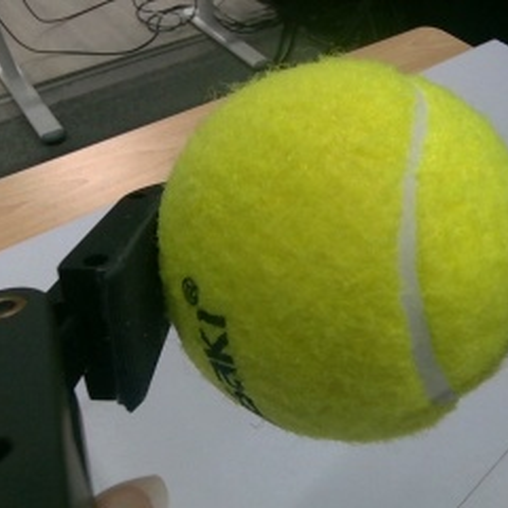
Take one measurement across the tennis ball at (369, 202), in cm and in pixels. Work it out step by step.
Physical size: about 4.9 cm
Opposite edges: (263, 415), (429, 84)
Size in pixels = sqrt((429 - 263)^2 + (415 - 84)^2) = 370 px
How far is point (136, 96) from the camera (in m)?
1.669
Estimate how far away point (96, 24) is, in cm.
198.4
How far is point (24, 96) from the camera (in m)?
1.528
